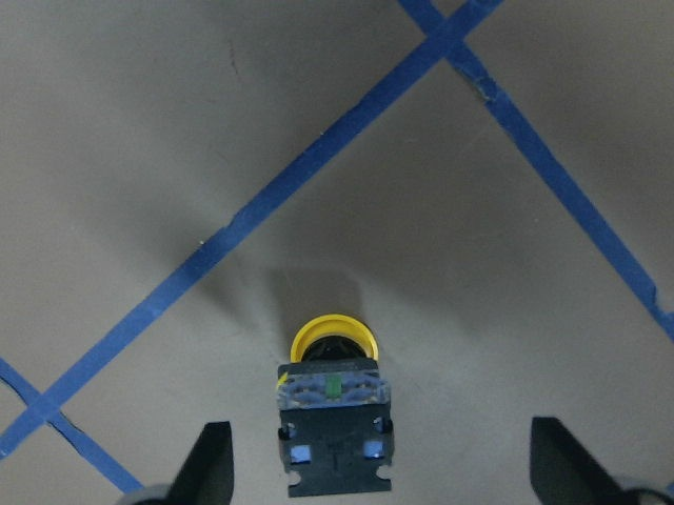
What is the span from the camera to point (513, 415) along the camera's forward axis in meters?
0.229

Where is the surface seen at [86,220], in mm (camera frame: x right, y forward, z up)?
(-108, 207, 15)

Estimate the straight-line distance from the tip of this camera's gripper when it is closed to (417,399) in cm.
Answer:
7.1

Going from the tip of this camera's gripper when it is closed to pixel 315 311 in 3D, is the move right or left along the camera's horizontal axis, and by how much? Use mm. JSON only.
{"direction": "left", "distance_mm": 23}

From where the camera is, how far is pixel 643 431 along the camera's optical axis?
233 millimetres

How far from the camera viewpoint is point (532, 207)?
0.693 feet

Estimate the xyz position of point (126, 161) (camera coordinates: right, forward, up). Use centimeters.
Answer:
(-8.9, 20.3, 3.9)

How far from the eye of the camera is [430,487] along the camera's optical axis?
236mm

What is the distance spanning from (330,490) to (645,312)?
165 mm

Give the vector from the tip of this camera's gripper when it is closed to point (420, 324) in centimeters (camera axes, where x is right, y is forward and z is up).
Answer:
(2.4, 6.0, 2.6)

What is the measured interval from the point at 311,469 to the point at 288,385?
0.027 meters

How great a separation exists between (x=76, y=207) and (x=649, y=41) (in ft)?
0.814

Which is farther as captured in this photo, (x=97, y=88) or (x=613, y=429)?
(x=613, y=429)

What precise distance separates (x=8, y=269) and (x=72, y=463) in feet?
0.311

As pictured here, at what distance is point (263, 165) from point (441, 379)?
0.410 ft

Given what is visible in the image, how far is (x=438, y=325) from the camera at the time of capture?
0.220 m

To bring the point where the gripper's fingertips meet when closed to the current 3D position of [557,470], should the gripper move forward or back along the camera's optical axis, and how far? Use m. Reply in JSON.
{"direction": "back", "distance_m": 0.034}

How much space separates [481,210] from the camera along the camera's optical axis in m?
0.211

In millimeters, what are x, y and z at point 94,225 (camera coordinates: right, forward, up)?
(-105, 208, 12)

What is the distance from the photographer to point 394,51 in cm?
19.8

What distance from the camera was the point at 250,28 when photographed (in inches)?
7.68

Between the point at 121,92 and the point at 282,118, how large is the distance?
6.6 cm

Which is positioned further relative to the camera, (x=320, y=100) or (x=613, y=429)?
(x=613, y=429)

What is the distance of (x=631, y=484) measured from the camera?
235 millimetres
